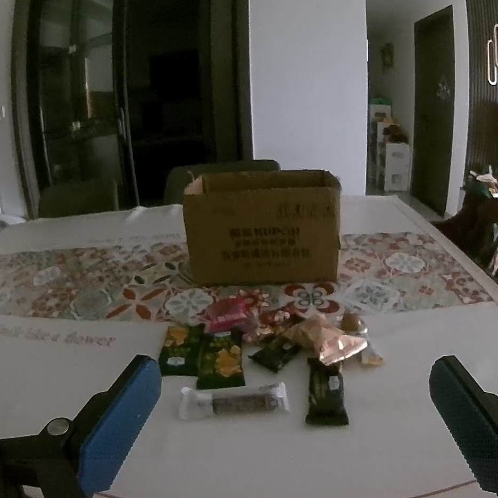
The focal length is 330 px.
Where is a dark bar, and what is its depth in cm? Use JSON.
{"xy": [326, 393], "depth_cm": 30.5}
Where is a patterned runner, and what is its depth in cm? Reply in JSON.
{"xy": [89, 282], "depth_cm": 53.2}
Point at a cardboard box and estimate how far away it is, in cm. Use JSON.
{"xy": [263, 229], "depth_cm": 47.2}
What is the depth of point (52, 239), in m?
0.744
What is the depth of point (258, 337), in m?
0.382
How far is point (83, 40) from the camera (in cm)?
131.9
